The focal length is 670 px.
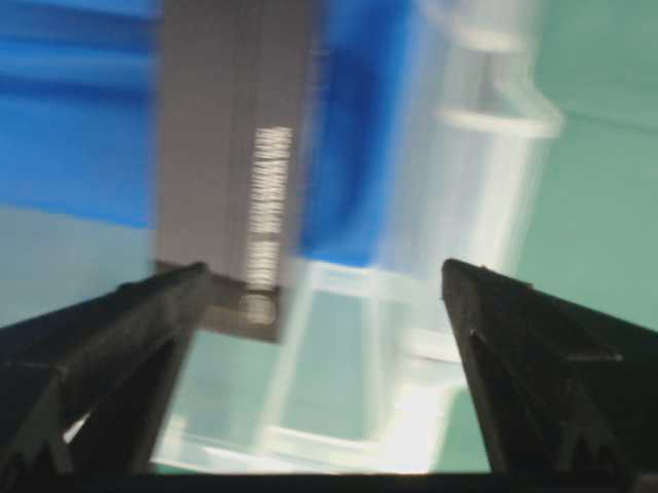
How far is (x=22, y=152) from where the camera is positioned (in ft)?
1.087

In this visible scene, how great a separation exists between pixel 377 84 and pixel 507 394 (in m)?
0.207

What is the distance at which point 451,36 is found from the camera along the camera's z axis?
0.320m

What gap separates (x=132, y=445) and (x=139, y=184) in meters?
0.229

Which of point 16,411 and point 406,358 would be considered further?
point 406,358

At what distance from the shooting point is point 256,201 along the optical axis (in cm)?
23.4

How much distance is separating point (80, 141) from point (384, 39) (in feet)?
0.504

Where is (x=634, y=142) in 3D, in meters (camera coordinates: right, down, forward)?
(0.157, -0.058, 0.339)

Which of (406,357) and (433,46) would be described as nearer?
(406,357)

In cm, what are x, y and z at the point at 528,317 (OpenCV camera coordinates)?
(3.4, 1.0, 11.1)

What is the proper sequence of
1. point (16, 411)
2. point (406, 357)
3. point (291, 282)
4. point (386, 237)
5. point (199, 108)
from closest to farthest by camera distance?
point (16, 411)
point (406, 357)
point (199, 108)
point (291, 282)
point (386, 237)

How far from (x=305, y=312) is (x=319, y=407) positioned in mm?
67

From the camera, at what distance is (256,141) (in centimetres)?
22.6

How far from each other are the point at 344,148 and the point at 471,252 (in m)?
0.146

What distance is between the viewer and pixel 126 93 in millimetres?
316

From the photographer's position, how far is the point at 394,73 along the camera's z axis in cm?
30.3

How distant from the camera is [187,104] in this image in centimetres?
22.4

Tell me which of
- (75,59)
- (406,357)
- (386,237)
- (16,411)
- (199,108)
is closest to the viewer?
(16,411)

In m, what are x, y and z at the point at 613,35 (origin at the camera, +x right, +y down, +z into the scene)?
(0.139, -0.106, 0.322)

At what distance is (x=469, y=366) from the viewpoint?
14.2 centimetres

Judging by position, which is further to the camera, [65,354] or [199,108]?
[199,108]

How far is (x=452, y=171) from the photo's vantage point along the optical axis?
177 millimetres

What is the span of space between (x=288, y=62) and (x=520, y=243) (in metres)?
0.198
